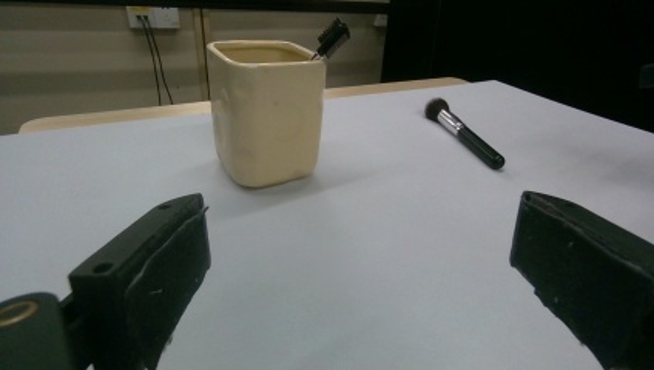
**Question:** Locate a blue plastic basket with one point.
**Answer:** This image doesn't seem to have a blue plastic basket in it.

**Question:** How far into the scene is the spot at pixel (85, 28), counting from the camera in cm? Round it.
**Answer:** About 113 centimeters.

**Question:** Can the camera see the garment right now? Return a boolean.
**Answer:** False

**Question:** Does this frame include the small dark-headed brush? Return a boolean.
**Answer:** True

